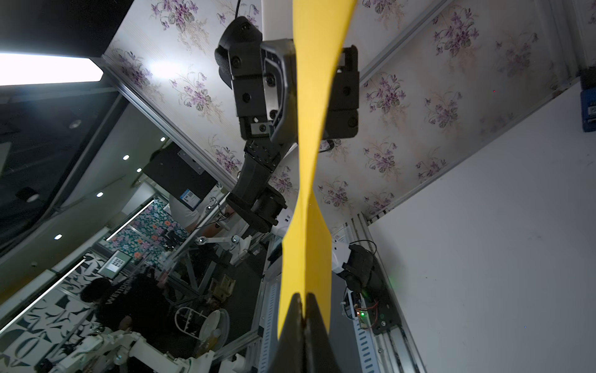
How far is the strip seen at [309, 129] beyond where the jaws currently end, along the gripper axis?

1.2 cm

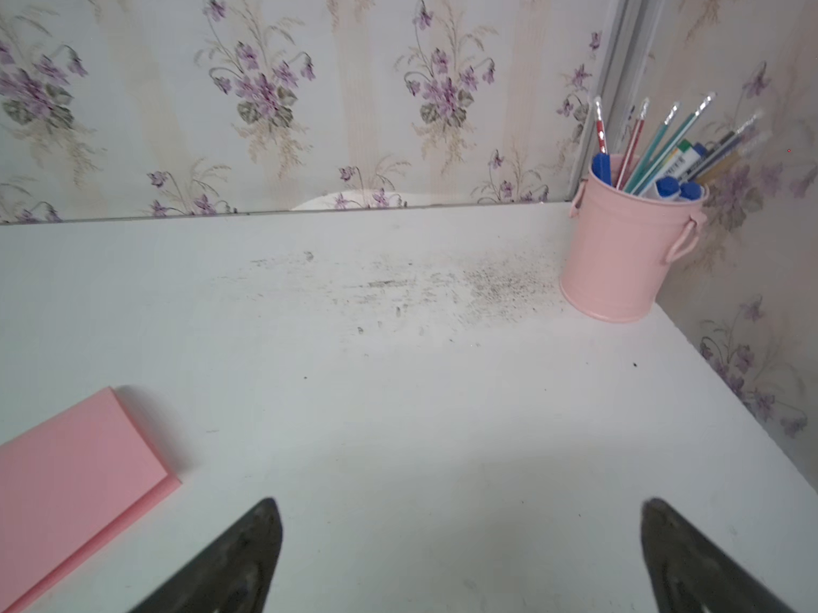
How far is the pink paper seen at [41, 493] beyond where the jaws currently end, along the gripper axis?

8.1 cm

